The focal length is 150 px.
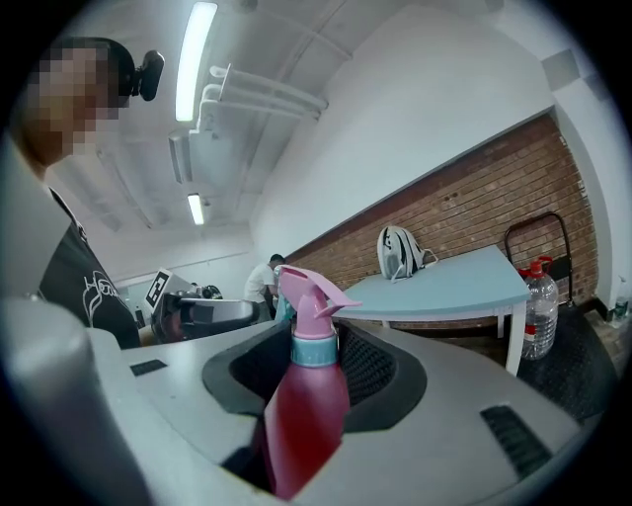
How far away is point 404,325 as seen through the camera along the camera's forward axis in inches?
52.14

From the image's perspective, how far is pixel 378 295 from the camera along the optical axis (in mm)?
886

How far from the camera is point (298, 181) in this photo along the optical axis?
2.071 meters

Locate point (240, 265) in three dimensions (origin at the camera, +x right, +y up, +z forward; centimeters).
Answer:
(-215.4, -43.0, 392.7)

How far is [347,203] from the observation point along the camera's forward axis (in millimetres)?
1507

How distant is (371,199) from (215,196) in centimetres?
307.9

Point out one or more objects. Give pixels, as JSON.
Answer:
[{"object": "pink plastic spray bottle", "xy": [305, 395]}]

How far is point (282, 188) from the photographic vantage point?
2.440 m

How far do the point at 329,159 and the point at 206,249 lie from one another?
385.3 cm

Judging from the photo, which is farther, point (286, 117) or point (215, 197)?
point (215, 197)

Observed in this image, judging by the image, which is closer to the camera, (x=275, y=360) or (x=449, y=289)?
(x=275, y=360)

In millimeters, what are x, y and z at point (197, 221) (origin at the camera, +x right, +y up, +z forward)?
(-2710, 644, 2850)

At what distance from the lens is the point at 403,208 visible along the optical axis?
1.197m

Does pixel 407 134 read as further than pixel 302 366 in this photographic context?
Yes

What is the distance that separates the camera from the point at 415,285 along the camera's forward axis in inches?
31.23

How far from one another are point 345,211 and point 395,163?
68.6 cm

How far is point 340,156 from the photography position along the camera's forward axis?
4.715 ft

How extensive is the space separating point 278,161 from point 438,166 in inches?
95.75
